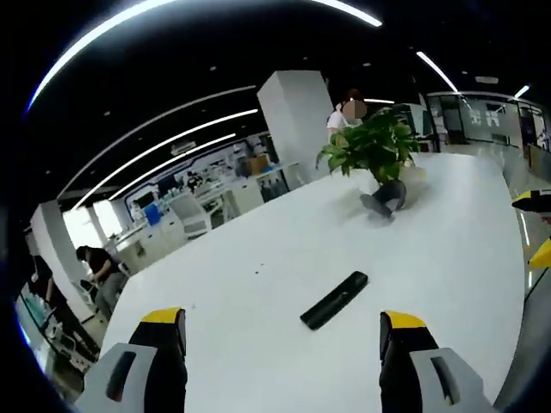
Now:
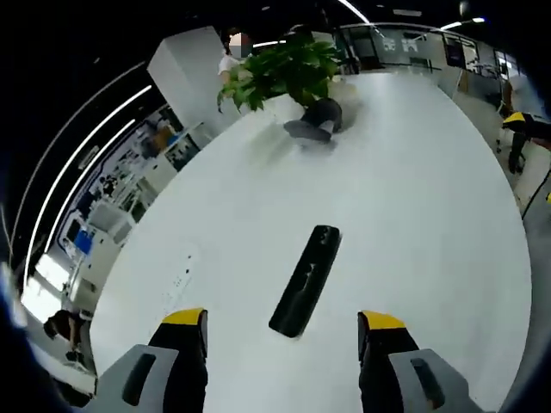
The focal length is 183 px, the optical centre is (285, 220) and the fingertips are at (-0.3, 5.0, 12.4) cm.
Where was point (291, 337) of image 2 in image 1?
[312, 328]
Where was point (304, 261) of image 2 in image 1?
[339, 288]
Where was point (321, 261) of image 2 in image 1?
[350, 291]
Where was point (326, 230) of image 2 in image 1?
[362, 275]
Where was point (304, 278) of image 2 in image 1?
[337, 296]
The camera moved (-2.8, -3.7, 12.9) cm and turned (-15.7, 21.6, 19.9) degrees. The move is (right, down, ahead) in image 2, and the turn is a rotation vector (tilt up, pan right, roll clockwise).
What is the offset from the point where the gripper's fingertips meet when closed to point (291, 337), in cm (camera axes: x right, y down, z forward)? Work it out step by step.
In image 1: (312, 328)
Lens distortion: large, but it has little effect on this depth
Without the rotation = (312, 328) rotated by (15.7, -21.6, -19.9) degrees = (267, 266)
Parallax in y = 266 - 337 = -71 px
Pixels from centre = 266 - 220 = 46 px
Depth = (focal length * move down - pixels from centre * move ahead) / parallax = (183 * (-3.7) - 46 * 12.9) / (-71) = (-677.1 - 593.4) / (-71) = -1270.5 / (-71) = 17.9 cm
Right of the camera: about 0.7 cm
Down from the camera: about 13.5 cm
Offset = (right, down, depth) - fingertips = (0.7, 13.5, 17.9) - (-0.3, 5.0, 12.4) = (1.0, 8.5, 5.5) cm
If I closed now, would that point be between the fingertips? no
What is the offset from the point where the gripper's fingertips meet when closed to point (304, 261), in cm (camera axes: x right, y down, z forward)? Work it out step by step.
In image 1: (339, 288)
Lens distortion: too large to triangulate
Depth: about 22.6 cm
Right of the camera = (x - centre x) * depth / focal length = (304 - 285) * 22.6 / 183 = 2.3 cm
Down from the camera = (y - centre y) * depth / focal length = (261 - 220) * 22.6 / 183 = 5.1 cm
Offset = (right, down, depth) - fingertips = (2.3, 5.1, 22.6) - (-0.3, 5.0, 12.4) = (2.6, 0.1, 10.2) cm
If I closed now, would that point be between the fingertips? no
